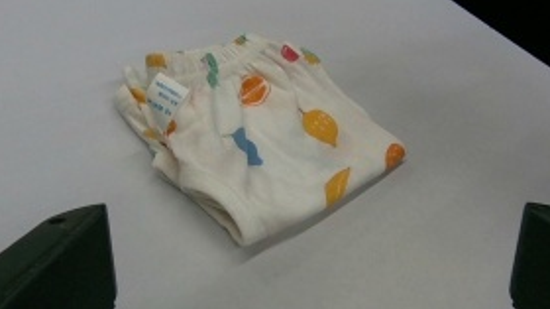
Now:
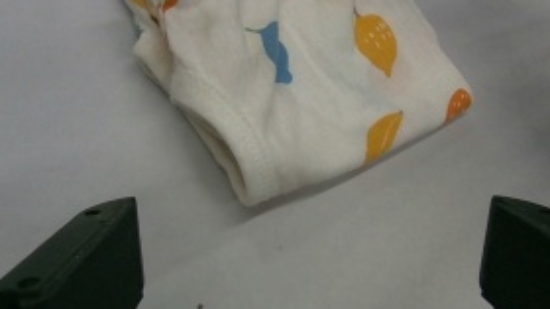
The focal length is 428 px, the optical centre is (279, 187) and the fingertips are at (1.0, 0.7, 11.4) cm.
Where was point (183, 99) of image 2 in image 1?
[188, 184]
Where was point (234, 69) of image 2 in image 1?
[218, 159]
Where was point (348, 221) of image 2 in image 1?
[326, 249]
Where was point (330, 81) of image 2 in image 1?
[291, 158]
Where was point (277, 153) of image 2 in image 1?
[258, 207]
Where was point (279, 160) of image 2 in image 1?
[261, 211]
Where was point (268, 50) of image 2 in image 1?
[239, 145]
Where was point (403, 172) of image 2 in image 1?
[363, 209]
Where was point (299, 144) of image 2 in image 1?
[274, 200]
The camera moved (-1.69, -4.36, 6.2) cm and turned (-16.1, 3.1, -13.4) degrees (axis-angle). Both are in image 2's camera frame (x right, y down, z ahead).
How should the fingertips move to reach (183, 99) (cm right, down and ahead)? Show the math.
Match in image 1: (188, 184)
Lens distortion: small
With the camera's turn undone = (188, 184) rotated by (16.1, -3.1, 13.4) degrees = (176, 35)
Parallax in y = 35 - 99 = -64 px
Pixels from centre = 35 - 187 = -152 px
Depth = (focal length * move down - pixels from centre * move ahead) / parallax = (428 * (-4.36) - (-152) * 6.2) / (-64) = (-1866.08 - (-942.4)) / (-64) = -923.68 / (-64) = 14.4 cm
Right of the camera = (x - centre x) * depth / focal length = (183 - 279) * 14.4 / 428 = -3.2 cm
Down from the camera = (y - centre y) * depth / focal length = (99 - 187) * 14.4 / 428 = -3.0 cm
Offset = (right, down, depth) - fingertips = (-3.2, -3.0, 14.4) - (1.0, 0.7, 11.4) = (-4.2, -3.7, 3.0) cm
Would the fingertips close on that exact spot? no
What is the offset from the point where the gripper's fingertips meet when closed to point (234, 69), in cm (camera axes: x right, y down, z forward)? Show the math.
Match in image 1: (218, 159)
Lens distortion: small
With the camera's turn undone = (218, 159) rotated by (16.1, -3.1, 13.4) degrees = (213, 15)
Parallax in y = 15 - 69 = -54 px
Pixels from centre = 15 - 187 = -172 px
Depth = (focal length * move down - pixels from centre * move ahead) / parallax = (428 * (-4.36) - (-172) * 6.2) / (-54) = (-1866.08 - (-1066.4)) / (-54) = -799.68 / (-54) = 14.8 cm
Right of the camera = (x - centre x) * depth / focal length = (234 - 279) * 14.8 / 428 = -1.6 cm
Down from the camera = (y - centre y) * depth / focal length = (69 - 187) * 14.8 / 428 = -4.1 cm
Offset = (right, down, depth) - fingertips = (-1.6, -4.1, 14.8) - (1.0, 0.7, 11.4) = (-2.6, -4.8, 3.4) cm
Would the fingertips close on that exact spot? no
